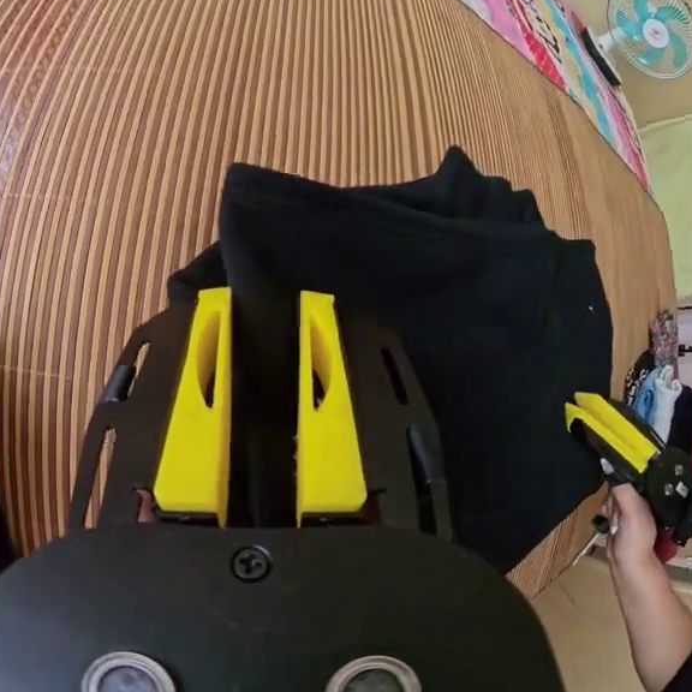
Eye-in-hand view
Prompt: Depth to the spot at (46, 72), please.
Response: Around 0.102 metres.

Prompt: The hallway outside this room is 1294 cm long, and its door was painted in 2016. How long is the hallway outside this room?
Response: The hallway is 1294 cm long.

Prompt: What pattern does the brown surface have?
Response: It has a pattern of narrow light and dark stripes.

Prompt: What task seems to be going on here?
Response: Someone seems to be folding or arranging a black piece of cloth with hand-held grippers.

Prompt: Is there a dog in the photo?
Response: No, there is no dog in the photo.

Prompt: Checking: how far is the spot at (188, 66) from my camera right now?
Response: Around 0.151 metres.

